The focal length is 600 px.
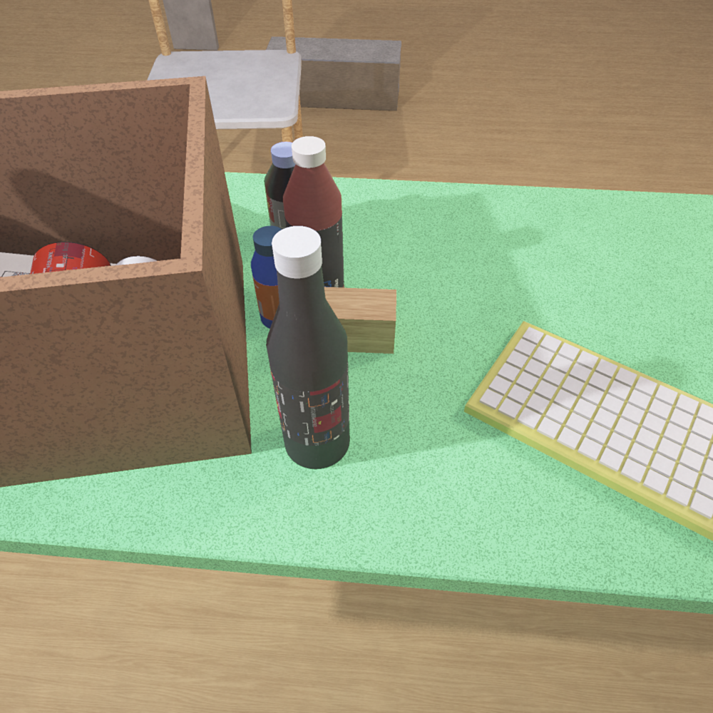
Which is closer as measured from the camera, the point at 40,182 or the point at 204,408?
the point at 204,408

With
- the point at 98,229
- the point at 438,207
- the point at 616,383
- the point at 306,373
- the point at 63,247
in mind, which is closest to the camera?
the point at 306,373

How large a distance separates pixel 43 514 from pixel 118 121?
350mm

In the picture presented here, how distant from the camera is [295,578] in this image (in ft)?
4.148

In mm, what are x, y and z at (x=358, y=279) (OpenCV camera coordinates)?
(2, -88, 685)

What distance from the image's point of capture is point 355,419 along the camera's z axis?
563 millimetres

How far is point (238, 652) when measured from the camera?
1.173 m

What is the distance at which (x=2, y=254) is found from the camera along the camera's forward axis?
1.946 ft

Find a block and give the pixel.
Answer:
[366, 317]

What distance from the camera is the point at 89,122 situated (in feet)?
1.765

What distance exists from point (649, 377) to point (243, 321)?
403 mm

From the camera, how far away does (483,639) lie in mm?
1185

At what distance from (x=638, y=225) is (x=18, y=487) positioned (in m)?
0.735

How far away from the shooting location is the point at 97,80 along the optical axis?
8.829 feet

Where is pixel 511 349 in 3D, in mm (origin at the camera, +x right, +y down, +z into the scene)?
(155, -7, 599)

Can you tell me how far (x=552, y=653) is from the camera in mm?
1169

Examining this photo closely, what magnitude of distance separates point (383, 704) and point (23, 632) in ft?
2.388
